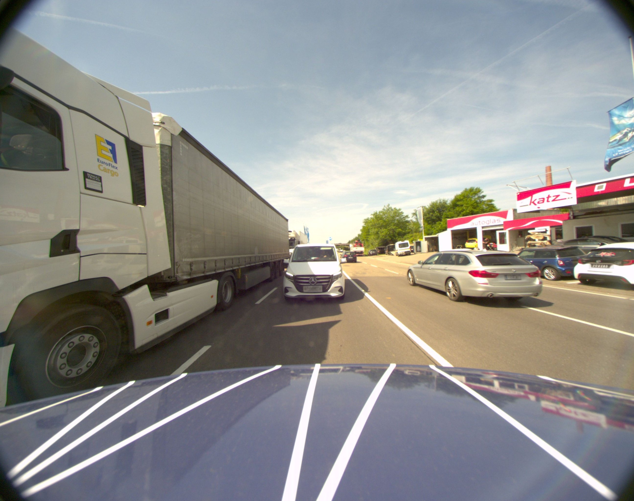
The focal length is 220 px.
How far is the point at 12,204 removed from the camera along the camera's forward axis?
6.23 ft

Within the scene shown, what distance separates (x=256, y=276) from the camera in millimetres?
8929

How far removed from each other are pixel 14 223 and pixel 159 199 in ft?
6.32

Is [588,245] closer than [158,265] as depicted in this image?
No

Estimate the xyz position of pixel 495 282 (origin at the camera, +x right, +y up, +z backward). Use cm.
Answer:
(388, -65, -488)

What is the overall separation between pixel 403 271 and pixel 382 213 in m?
44.7

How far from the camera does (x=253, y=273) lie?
31.3 ft

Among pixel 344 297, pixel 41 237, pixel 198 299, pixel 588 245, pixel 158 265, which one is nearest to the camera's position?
pixel 41 237

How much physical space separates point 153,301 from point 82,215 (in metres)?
1.91

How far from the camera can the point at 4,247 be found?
1.85m

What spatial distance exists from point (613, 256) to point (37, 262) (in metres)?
13.7

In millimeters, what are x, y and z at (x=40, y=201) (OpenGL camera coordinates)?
(-2617, 488, -2100)

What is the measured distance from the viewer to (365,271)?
16532 millimetres

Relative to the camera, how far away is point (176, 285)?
393 centimetres

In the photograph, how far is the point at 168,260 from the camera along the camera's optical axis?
12.5 feet

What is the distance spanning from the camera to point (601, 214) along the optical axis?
18.4m

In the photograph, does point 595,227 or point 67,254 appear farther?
point 595,227

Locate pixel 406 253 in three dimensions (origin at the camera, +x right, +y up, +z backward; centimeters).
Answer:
(1442, 1, -3637)

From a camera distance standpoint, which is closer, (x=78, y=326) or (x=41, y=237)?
(x=41, y=237)

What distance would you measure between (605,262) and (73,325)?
13558mm

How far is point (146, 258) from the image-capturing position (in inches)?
131

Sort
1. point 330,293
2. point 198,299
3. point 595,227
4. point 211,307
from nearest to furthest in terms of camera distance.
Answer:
point 198,299
point 211,307
point 330,293
point 595,227

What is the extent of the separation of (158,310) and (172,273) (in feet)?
2.16
